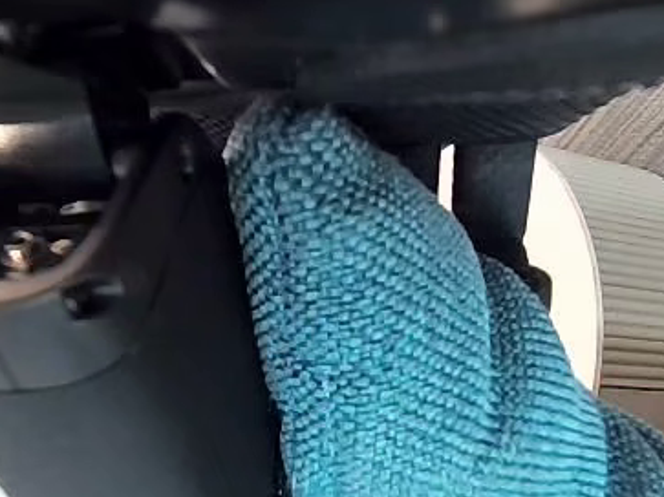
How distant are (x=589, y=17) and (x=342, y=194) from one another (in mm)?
28

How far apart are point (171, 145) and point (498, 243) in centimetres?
7.7

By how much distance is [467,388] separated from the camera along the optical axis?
0.211 feet

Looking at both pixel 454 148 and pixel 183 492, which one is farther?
pixel 454 148

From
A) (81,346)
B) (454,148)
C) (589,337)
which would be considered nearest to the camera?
(81,346)

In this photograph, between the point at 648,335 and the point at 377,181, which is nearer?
the point at 377,181

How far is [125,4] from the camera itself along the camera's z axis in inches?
1.87

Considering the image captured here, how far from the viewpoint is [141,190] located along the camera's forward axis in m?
0.05

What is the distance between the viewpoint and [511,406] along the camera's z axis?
6.7cm

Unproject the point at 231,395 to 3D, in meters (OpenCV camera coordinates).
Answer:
(-0.011, 0.016, 0.060)

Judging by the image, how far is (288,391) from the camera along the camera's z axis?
6.4 centimetres

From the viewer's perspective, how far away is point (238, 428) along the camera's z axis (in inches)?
2.42

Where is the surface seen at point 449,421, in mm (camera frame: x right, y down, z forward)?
(14, 20, 63)

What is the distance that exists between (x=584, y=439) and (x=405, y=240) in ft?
0.12

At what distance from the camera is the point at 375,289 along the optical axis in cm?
6.2

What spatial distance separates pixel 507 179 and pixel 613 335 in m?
0.54

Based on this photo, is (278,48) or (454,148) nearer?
(278,48)

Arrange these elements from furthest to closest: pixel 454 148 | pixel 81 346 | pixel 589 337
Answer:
pixel 589 337 > pixel 454 148 > pixel 81 346

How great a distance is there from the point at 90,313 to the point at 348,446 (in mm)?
34

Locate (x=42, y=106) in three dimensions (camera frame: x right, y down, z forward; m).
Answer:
(-0.026, -0.013, 0.051)

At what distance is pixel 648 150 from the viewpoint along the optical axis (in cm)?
85.3

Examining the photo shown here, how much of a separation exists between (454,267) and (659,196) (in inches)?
30.13

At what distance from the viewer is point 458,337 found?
0.07 metres
